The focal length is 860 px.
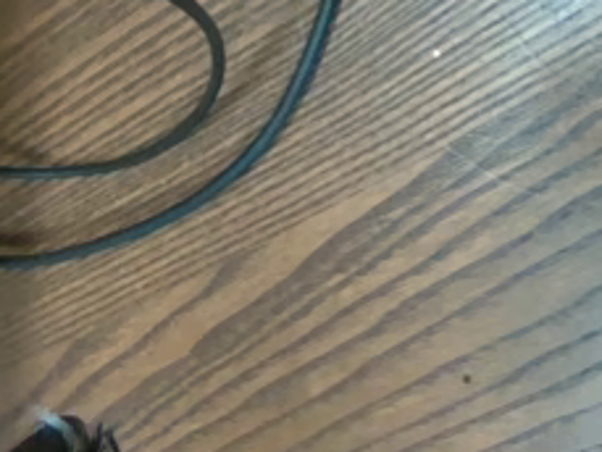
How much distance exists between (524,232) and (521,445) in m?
0.06

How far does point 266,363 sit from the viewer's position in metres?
0.27

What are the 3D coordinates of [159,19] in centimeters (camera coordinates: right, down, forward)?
(-4.0, -5.9, 24.1)

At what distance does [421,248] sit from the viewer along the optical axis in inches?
8.91

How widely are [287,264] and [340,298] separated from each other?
0.060 feet

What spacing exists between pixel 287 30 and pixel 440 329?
0.09m

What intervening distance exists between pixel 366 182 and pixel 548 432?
0.08m

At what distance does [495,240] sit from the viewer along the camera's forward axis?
0.708ft

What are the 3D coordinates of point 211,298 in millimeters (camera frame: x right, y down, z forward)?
(-27, 22, 267)

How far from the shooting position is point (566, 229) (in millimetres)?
206

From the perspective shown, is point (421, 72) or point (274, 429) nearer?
point (421, 72)

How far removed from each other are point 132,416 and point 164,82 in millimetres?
120

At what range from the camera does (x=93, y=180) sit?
27.3cm

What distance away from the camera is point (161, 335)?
0.28m

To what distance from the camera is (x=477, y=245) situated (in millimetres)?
219

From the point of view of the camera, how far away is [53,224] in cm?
28.8

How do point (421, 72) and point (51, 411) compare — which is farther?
point (51, 411)

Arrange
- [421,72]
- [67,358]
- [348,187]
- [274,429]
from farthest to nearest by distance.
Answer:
1. [67,358]
2. [274,429]
3. [348,187]
4. [421,72]

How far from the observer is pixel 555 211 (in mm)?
205

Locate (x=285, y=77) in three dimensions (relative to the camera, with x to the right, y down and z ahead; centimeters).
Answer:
(-0.4, -4.0, 22.9)

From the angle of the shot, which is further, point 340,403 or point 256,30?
point 340,403

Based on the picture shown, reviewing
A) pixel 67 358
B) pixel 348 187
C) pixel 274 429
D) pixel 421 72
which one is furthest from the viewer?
pixel 67 358

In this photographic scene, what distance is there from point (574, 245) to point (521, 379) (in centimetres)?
4.2
